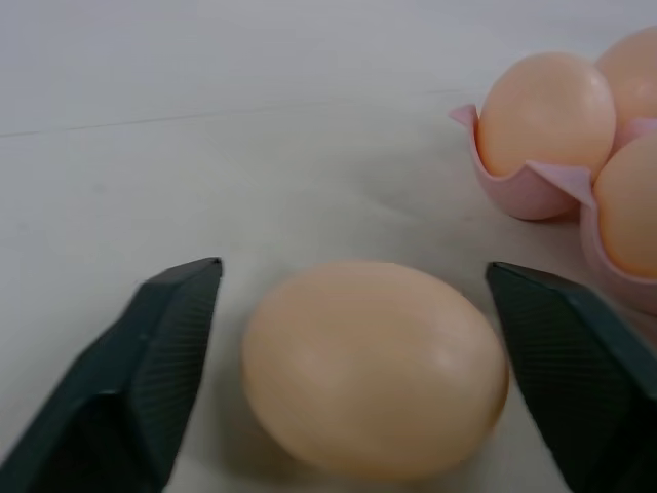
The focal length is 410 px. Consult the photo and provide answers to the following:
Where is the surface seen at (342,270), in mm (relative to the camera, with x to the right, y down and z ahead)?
(3, 4, 83)

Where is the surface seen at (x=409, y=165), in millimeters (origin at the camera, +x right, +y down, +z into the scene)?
(30, -32, 154)

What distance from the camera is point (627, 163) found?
0.332ft

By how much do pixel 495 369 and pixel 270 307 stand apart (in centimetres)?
4.3

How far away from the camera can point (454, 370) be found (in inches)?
2.64

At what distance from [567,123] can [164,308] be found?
11.6 cm

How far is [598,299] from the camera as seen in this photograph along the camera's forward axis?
70 mm

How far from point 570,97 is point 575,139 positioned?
1.3 centimetres

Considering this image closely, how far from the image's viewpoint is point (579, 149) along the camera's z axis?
0.372 ft

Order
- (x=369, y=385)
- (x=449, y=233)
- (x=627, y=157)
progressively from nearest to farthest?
(x=369, y=385)
(x=627, y=157)
(x=449, y=233)

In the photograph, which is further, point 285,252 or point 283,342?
point 285,252

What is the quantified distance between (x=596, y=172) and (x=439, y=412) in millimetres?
89

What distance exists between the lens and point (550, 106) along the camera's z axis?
0.386 ft

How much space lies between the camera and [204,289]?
86mm

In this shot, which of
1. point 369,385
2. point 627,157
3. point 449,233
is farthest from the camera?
point 449,233

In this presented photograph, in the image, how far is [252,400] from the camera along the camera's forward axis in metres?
0.072

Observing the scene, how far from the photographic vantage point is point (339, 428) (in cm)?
6.6

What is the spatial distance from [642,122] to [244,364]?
134 mm

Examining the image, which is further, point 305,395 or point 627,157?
point 627,157

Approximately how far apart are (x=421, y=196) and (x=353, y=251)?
0.121 ft

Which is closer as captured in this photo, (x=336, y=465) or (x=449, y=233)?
(x=336, y=465)

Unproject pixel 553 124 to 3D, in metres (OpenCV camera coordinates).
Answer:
(0.065, -0.036, 0.116)

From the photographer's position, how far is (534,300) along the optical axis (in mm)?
81
